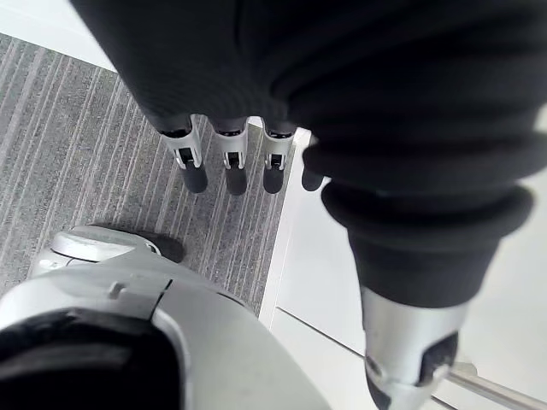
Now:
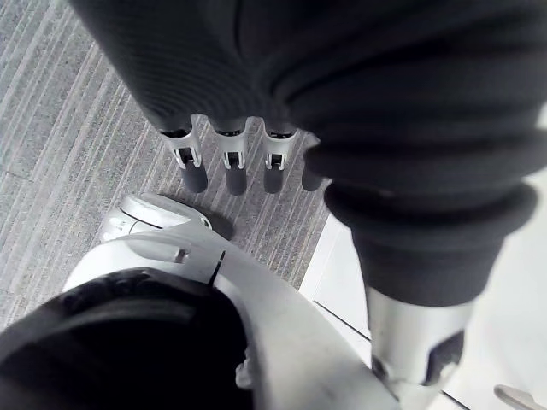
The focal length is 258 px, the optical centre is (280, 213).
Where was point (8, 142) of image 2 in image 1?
out of view
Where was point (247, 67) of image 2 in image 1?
on the gripper
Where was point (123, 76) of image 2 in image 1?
on the gripper
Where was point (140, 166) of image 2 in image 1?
[68, 198]
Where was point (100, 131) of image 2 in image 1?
[16, 167]
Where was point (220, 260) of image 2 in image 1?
moved
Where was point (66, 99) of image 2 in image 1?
out of view
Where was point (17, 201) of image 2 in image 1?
out of view
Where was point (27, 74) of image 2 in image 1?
out of view
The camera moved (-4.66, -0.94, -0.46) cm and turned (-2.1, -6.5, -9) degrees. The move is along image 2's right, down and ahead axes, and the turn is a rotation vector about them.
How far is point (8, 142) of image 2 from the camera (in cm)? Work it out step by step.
Match in image 1: out of view, so can't triangulate
Depth by eye ~ 49.5 cm
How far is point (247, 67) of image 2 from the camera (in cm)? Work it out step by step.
Match in image 1: it moves with the camera, so can't triangulate
Depth by eye ~ 6.5 cm
